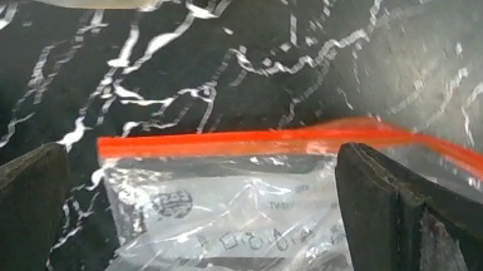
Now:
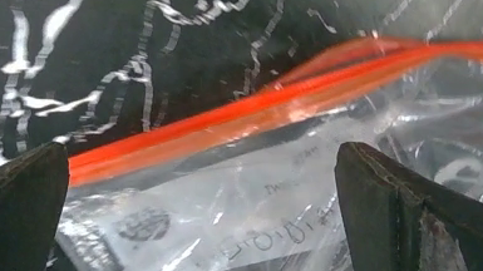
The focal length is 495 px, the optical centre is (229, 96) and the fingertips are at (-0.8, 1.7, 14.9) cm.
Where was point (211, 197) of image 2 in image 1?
[228, 198]
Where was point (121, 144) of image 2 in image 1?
[175, 138]
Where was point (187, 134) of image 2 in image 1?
[228, 142]
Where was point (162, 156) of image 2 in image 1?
[203, 153]
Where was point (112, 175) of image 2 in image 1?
[161, 158]
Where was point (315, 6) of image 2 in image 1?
[343, 87]
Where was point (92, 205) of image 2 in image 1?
[138, 176]
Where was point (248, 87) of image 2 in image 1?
[280, 127]
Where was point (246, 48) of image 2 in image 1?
[288, 101]
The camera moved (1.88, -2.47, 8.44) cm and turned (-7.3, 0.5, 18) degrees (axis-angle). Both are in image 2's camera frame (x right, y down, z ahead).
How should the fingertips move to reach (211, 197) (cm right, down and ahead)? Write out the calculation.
Match in image 1: (228, 198)
Lens distortion: small
With the camera's turn undone = (228, 198) rotated by (7.3, -0.5, -18) degrees = (245, 131)
Disparity in y = 131 − 197 = -66 px
Pixels from centre = 131 − 96 = 35 px
Depth = (focal length × move down − pixels from centre × move ahead) / disparity = (495 × (-2.47) − 35 × 8.44) / (-66) = (-1222.65 − 295.4) / (-66) = -1518.05 / (-66) = 23.0 cm
Right of the camera = (x − centre x) × depth / focal length = (211 − 229) × 23.0 / 495 = -0.8 cm
Down from the camera = (y − centre y) × depth / focal length = (197 − 96) × 23.0 / 495 = 4.7 cm
Offset = (right, down, depth) − fingertips = (-0.8, 4.7, 23.0) − (-0.8, 1.7, 14.9) = (0.0, 3.0, 8.1) cm
Would the fingertips close on that exact spot? no
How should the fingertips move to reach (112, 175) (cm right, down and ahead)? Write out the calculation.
Match in image 1: (161, 158)
Lens distortion: small
With the camera's turn undone = (161, 158) rotated by (7.3, -0.5, -18) degrees = (170, 114)
Disparity in y = 114 − 175 = -61 px
Pixels from centre = 114 − 96 = 18 px
Depth = (focal length × move down − pixels from centre × move ahead) / disparity = (495 × (-2.47) − 18 × 8.44) / (-61) = (-1222.65 − 151.92) / (-61) = -1374.57 / (-61) = 22.5 cm
Right of the camera = (x − centre x) × depth / focal length = (112 − 229) × 22.5 / 495 = -5.3 cm
Down from the camera = (y − centre y) × depth / focal length = (175 − 96) × 22.5 / 495 = 3.6 cm
Offset = (right, down, depth) − fingertips = (-5.3, 3.6, 22.5) − (-0.8, 1.7, 14.9) = (-4.5, 1.9, 7.6) cm
Would the fingertips close on that exact spot? no
